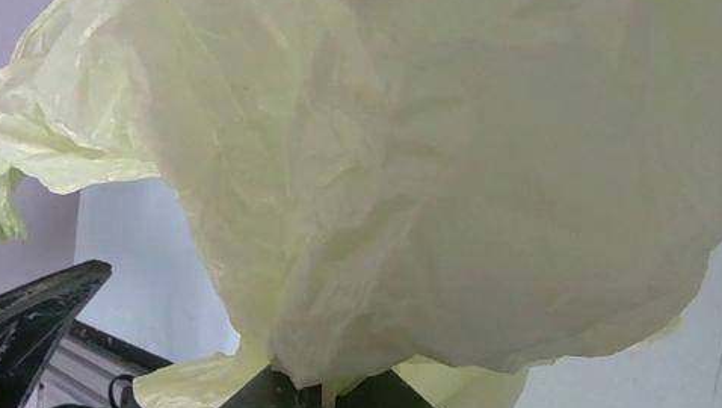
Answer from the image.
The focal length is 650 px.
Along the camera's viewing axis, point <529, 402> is 37.4 cm out.
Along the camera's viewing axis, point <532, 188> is 10.6 cm out.
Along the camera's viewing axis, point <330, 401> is 9.2 cm out.
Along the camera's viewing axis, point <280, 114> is 10.6 cm out.
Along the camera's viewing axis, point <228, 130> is 10.8 cm out.
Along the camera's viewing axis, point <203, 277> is 58.5 cm out.
